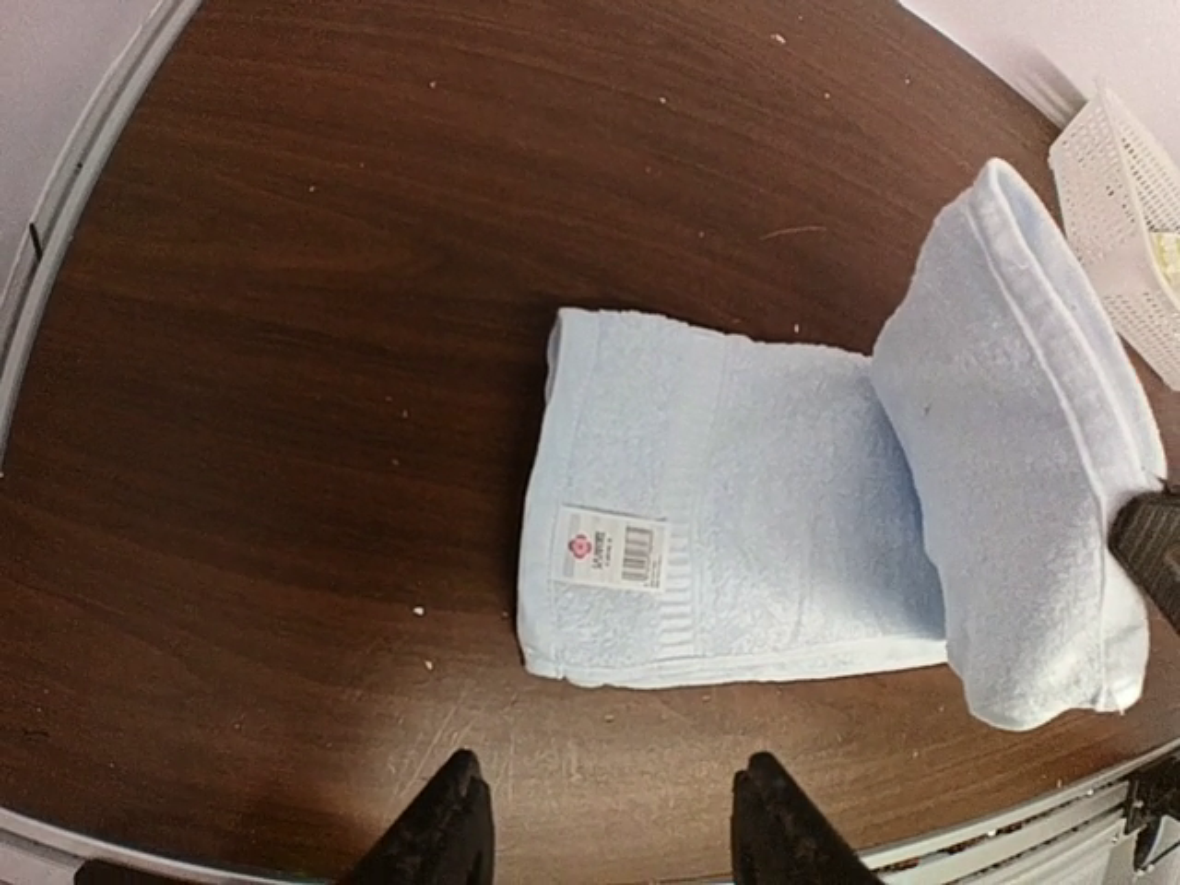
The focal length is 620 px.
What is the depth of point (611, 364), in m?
0.255
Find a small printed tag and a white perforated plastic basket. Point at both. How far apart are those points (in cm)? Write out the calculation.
Small printed tag: pixel (616, 552), depth ≈ 25.5 cm
White perforated plastic basket: pixel (1116, 176), depth ≈ 38.7 cm
Offset in the image plane ≈ 54.2 cm
Depth offset = 38.7 − 25.5 = 13.2 cm
Straight-line distance = √(offset in the image plane² + depth offset²) = √(54.2² + 13.2²) = 55.8 cm
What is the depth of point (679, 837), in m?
0.256
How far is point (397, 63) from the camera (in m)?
0.265
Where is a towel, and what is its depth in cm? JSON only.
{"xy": [1014, 401], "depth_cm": 15.6}
